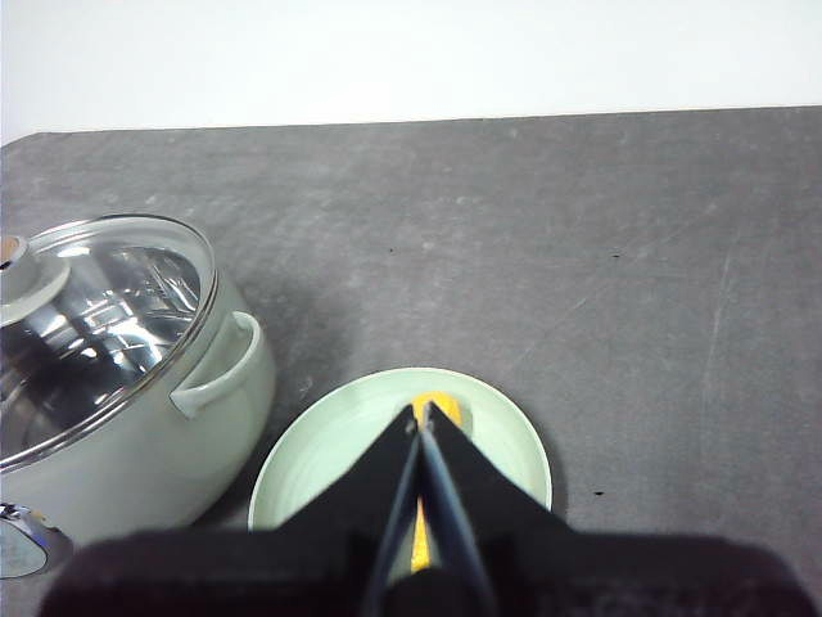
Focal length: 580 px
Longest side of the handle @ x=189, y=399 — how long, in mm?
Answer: The maximum extent of the handle @ x=189, y=399 is roughly 71 millimeters.
